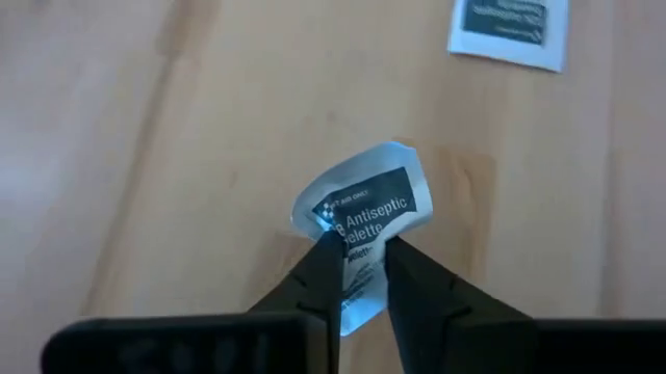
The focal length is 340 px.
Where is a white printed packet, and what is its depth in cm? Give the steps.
Position in the image: (510, 30)
Opposite edges: (451, 27), (566, 36)
Size in pixels = sqrt((566 - 451)^2 + (36 - 27)^2) = 115 px
Actual size ≈ 5.1 cm
Distance = focal length * actual size / size in pixels = 340 * 5.1 / 115 = 15.1 cm
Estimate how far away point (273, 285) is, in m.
0.13
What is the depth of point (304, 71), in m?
0.14
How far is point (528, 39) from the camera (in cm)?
14.6
